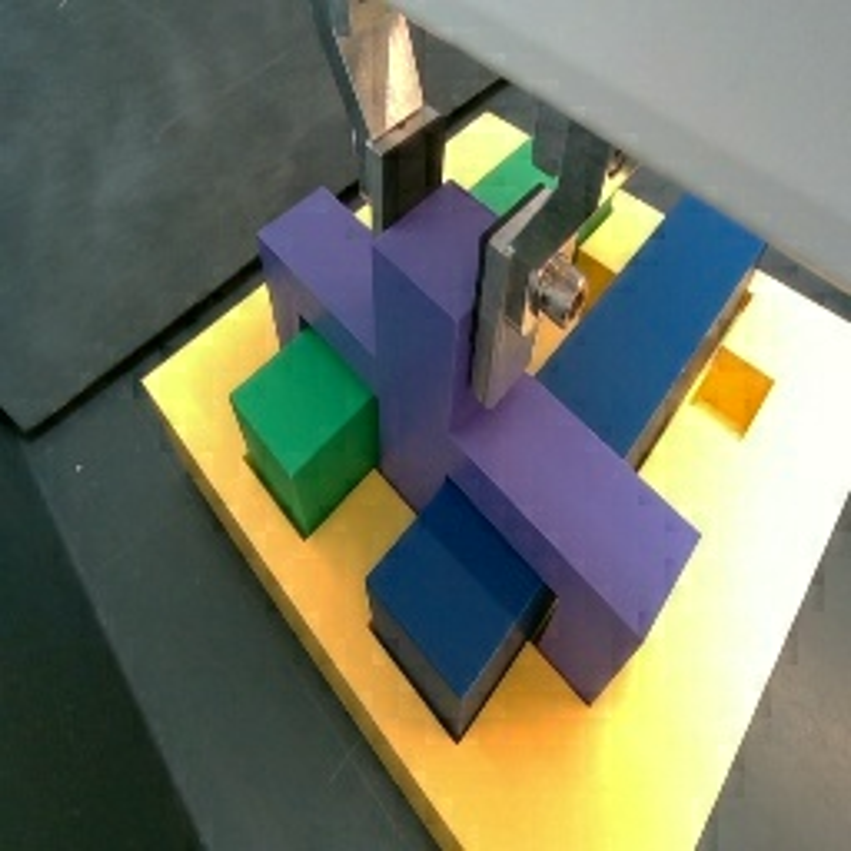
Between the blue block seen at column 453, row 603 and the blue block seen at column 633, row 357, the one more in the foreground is the blue block seen at column 453, row 603.
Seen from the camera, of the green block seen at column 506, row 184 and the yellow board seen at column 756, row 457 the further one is the green block.
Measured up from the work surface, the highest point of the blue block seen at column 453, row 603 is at 84 millimetres.
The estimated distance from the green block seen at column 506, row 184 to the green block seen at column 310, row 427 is 128 millimetres.
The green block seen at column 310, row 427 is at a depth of 170 millimetres.
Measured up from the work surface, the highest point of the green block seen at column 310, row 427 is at 82 millimetres.
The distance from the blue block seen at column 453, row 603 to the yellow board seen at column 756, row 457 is 132 millimetres.
